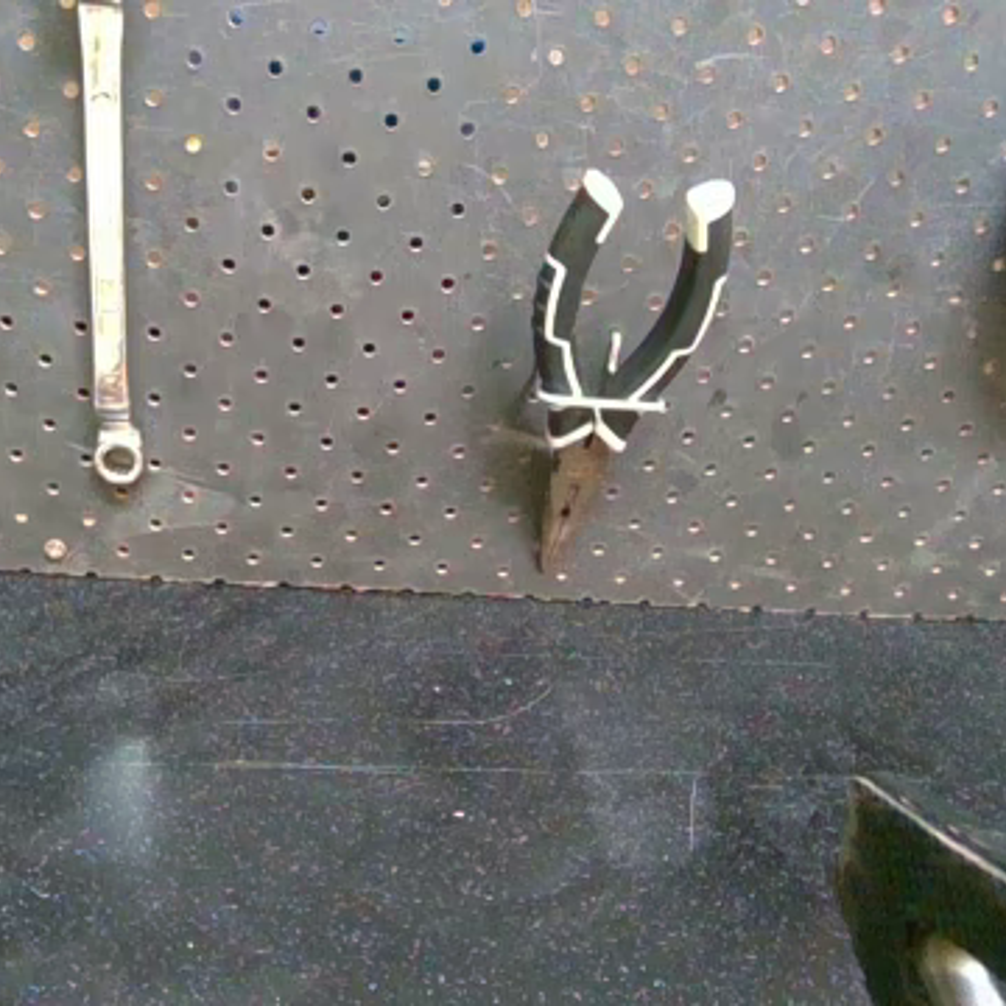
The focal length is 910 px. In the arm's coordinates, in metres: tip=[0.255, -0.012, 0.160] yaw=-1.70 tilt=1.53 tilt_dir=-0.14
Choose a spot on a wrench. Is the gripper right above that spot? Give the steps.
Wrench: at (107, 238)
Spot straight below the gripper: below the picture
Error right in the picture ≈ -0.110 m
Error up in the picture ≈ 0.249 m
Picture right, in the arm's axes = (cos(yaw), sin(yaw)) = (cos(-1.70), sin(-1.70)) = (-0.129, -0.992)
Picture up, in the arm's axes = (-sin(yaw), cos(yaw)) = (0.992, -0.129)
Move = error right × picture right + error up × picture up = -0.110 × (-0.129, -0.992) + 0.249 × (0.992, -0.129) = (0.261, 0.077) m
New position = tip + move = (0.255, -0.012) + (0.261, 0.077) = (0.516, 0.065) m
Length of the move = √(0.261² + 0.077²) = 0.272 m
Lined up (within 0.02 m)? 0.272 ≥ 0.02, so no
